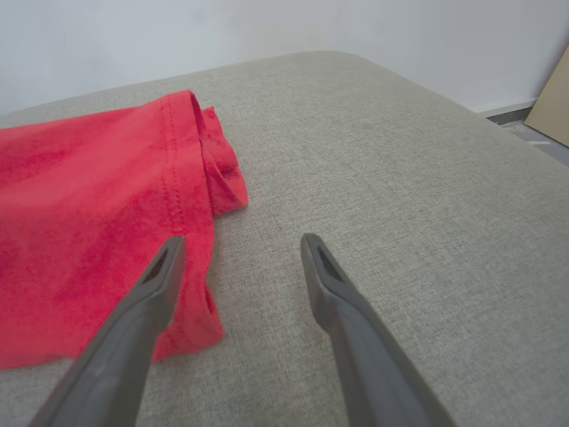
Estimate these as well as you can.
the surface at x=85, y=19-the surface at x=15, y=266 closer to camera: the surface at x=15, y=266
depth reading for the surface at x=2, y=394: 9.4 cm
nearer item, the surface at x=114, y=45 vs the surface at x=414, y=280: the surface at x=414, y=280
distance camera to the surface at x=501, y=190: 18.8 cm
camera-to-surface at x=199, y=134 distance: 15.8 cm
the surface at x=2, y=394 to the surface at x=15, y=266 dist: 5.0 cm
